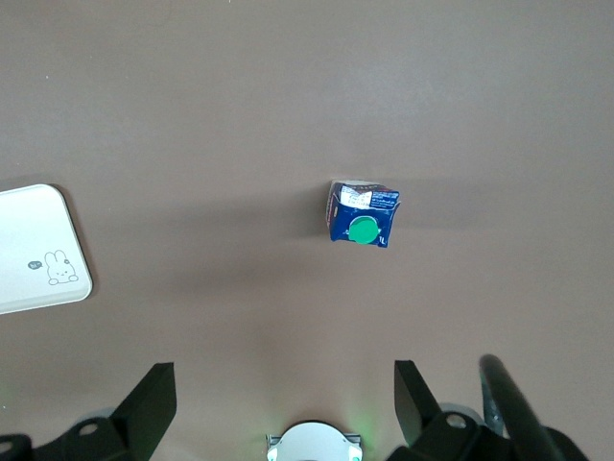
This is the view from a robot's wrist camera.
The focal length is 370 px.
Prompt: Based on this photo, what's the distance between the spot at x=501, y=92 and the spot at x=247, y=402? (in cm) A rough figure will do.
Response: 71 centimetres

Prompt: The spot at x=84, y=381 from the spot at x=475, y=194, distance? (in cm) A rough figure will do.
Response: 82 centimetres

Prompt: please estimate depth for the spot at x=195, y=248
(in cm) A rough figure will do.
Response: 66 centimetres

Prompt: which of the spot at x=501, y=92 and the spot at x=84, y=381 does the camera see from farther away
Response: the spot at x=84, y=381

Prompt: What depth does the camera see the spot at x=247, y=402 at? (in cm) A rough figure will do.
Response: 73 centimetres

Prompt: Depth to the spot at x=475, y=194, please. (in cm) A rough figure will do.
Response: 61 centimetres

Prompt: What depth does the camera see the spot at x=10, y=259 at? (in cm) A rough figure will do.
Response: 68 centimetres

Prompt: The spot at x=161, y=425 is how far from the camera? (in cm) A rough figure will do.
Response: 13 centimetres

